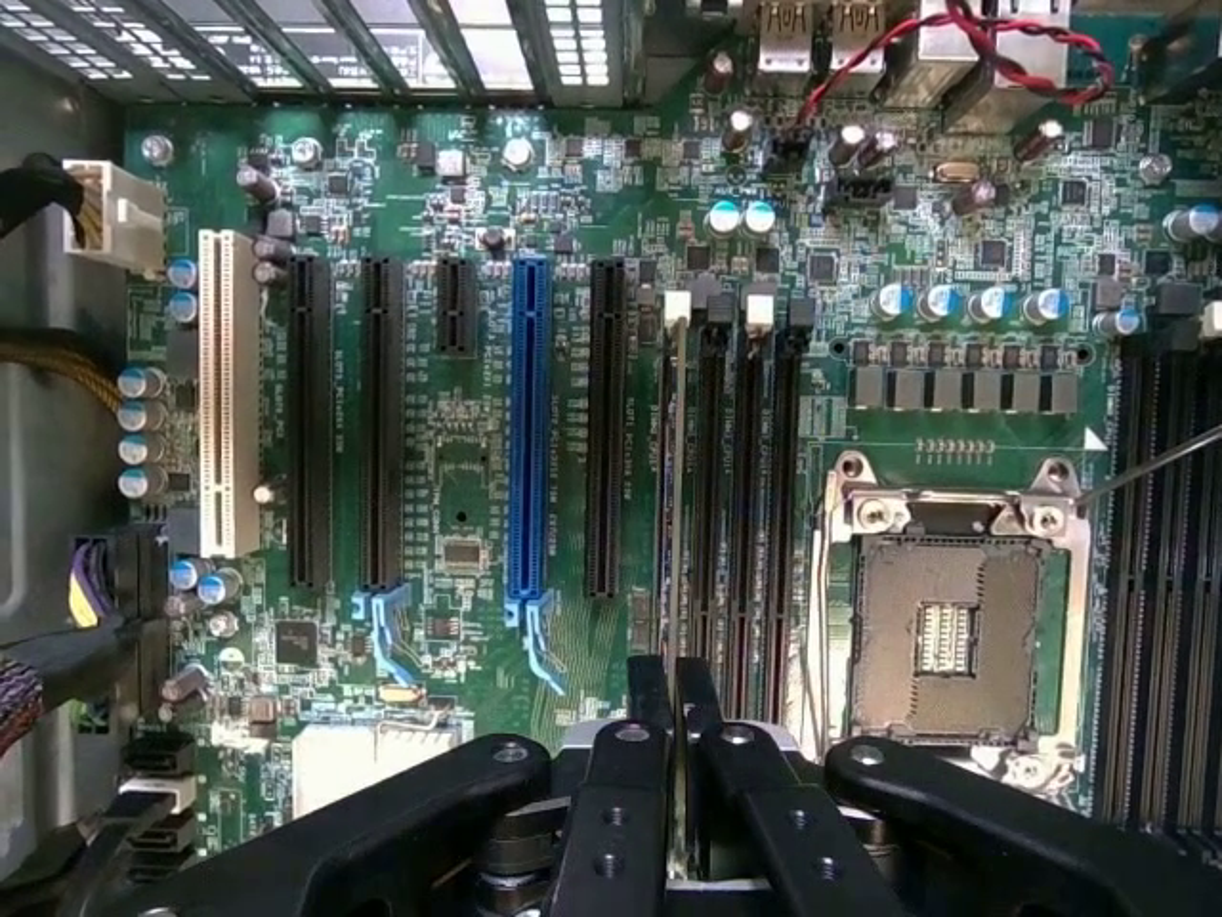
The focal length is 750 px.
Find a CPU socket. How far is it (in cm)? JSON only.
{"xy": [949, 640], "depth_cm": 20.7}
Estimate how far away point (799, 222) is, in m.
0.203
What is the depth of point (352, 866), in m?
0.080
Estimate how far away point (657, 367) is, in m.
0.206
